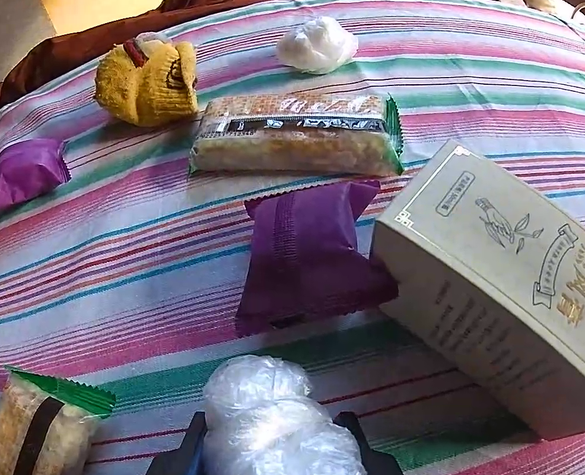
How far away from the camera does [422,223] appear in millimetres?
98

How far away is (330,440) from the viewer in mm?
84

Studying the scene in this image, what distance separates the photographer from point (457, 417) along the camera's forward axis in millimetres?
110

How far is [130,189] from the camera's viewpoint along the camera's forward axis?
0.185 metres

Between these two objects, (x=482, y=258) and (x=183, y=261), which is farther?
(x=183, y=261)

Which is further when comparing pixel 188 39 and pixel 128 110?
pixel 188 39

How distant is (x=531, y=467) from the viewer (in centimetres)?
9.4

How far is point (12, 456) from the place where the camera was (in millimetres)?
91

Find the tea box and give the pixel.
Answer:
[513,290]

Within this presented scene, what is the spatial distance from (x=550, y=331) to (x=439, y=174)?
0.058 metres

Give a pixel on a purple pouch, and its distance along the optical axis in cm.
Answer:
[311, 261], 11.5 cm

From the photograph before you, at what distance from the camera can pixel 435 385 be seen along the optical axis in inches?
4.62

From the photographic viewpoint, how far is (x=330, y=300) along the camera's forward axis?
116mm

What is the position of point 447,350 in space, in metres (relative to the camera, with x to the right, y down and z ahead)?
(0.056, 0.038, 0.118)

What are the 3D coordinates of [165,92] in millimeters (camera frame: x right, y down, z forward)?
(-72, -90, 196)

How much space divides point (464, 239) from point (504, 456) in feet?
0.268

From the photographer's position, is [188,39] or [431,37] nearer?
[431,37]

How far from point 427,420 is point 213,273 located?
0.104m

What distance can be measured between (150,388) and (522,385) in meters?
0.136
